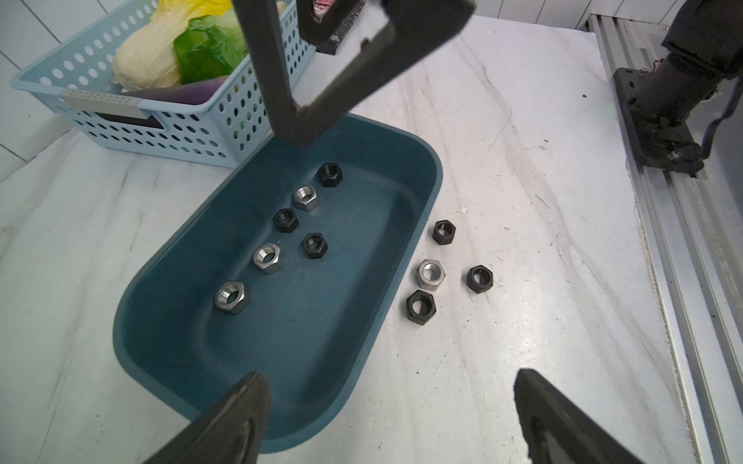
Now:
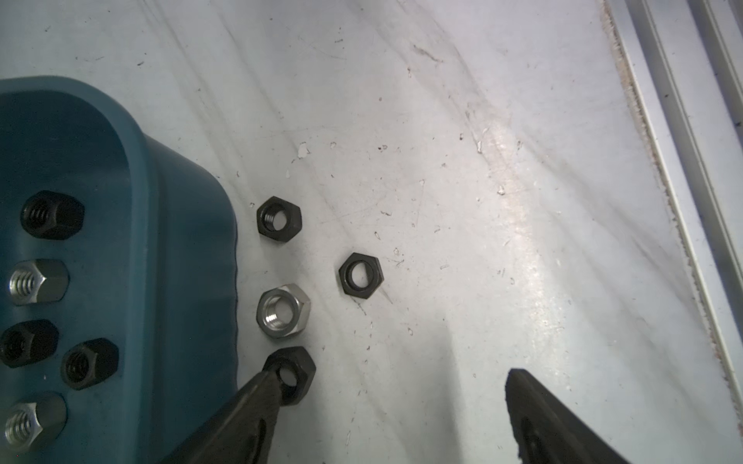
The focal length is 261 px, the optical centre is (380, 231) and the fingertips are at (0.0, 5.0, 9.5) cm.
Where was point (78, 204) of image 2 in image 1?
[342, 176]
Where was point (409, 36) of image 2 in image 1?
[535, 190]
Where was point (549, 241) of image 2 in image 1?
[590, 317]
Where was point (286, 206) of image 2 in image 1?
[452, 227]
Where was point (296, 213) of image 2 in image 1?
[453, 234]
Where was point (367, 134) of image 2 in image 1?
[501, 219]
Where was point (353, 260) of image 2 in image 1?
[479, 268]
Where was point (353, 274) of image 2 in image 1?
[475, 276]
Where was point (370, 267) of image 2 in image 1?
[487, 276]
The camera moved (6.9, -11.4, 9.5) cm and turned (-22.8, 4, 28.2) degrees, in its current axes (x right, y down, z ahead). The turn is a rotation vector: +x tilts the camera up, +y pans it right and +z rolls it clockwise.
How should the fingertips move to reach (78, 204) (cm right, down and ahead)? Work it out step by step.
Same point in image 1: (342, 176)
Lens distortion: small
Without the rotation = (342, 176) rotated by (22.8, -4, -28.2) degrees = (262, 90)
Shift in x = 262 − 78 = 184 px
Pixels from centre = 262 − 380 = -118 px
Depth = (focal length × move right − pixels from centre × move ahead) ÷ shift = (261 × 6.9 − (-118) × 9.5) ÷ 184 = (1800.9 − (-1121)) ÷ 184 = 2921.9 ÷ 184 = 15.9 cm
Right of the camera = (x − centre x) × depth ÷ focal length = (78 − 380) × 15.9 ÷ 261 = -18.4 cm
Down from the camera = (y − centre y) × depth ÷ focal length = (204 − 231) × 15.9 ÷ 261 = -1.6 cm
From the fingertips = (right, down, depth) − fingertips = (-18.4, -1.6, 15.9) − (0.0, 5.0, 9.5) = (-18.4, -6.6, 6.4) cm
Between the fingers? no
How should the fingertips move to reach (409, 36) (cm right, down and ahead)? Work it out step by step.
Same point in image 1: (535, 190)
Lens distortion: small
Without the rotation = (535, 190) rotated by (22.8, -4, -28.2) degrees = (471, -5)
Shift in x = 471 − 409 = 62 px
Pixels from centre = 471 − 380 = 91 px
Depth = (focal length × move right − pixels from centre × move ahead) ÷ shift = (261 × 6.9 − 91 × 9.5) ÷ 62 = (1800.9 − 864.5) ÷ 62 = 936.4 ÷ 62 = 15.1 cm
Right of the camera ≈ 1.7 cm
Down from the camera ≈ -10.6 cm
From the fingertips = (right, down, depth) − fingertips = (1.7, -10.6, 15.1) − (0.0, 5.0, 9.5) = (1.7, -15.6, 5.6) cm
Between the fingers? no
